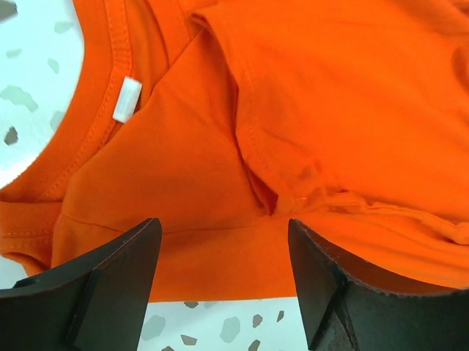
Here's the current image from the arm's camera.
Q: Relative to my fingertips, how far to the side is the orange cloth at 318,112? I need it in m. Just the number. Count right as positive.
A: 0.071
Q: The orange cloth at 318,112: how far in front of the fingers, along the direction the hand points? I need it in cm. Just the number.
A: 10.7
